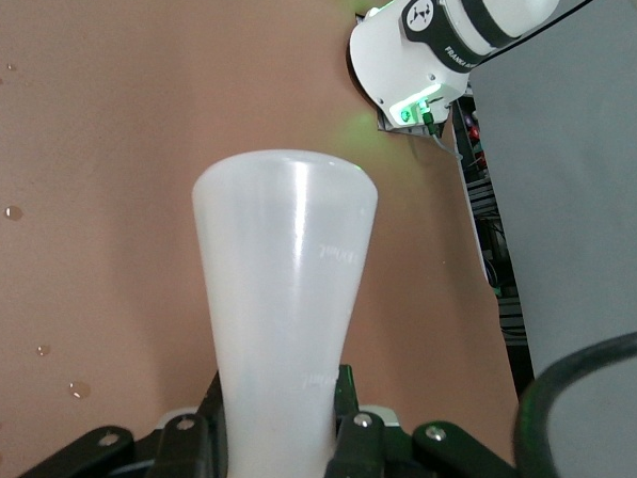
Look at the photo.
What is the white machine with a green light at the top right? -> It is the base of a Franka robot arm.
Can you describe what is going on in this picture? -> A black gripper at the bottom of the view is around a tall, translucent white object that is wider at its rounded top. Behind it is a tan surface with a few clear droplets on it, and part of a robot arm stands at the top right. A grey area and a dark curved cable or tube are on the right side.
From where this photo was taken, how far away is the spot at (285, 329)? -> ~12.8 centimeters
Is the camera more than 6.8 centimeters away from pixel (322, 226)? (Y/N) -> Y
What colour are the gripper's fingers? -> The gripper's fingers are black.
